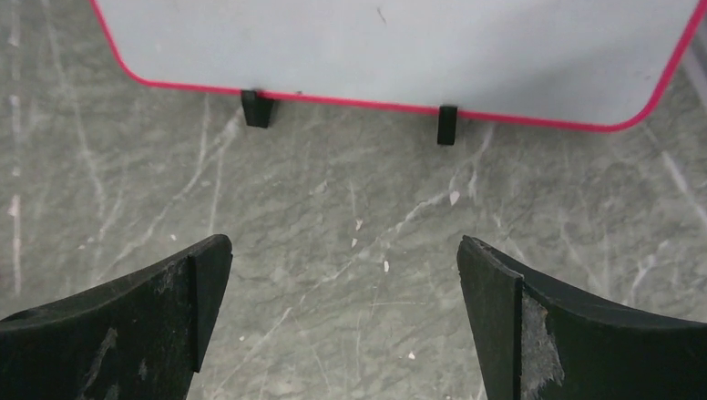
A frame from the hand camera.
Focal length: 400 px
The camera sees the point at <256, 46> at a depth of 11.8 inches.
The 3D distance between the point at <543, 69> and the point at <447, 319> comes to 7.3 inches.
The point at <80, 80> is at a depth of 15.9 inches.
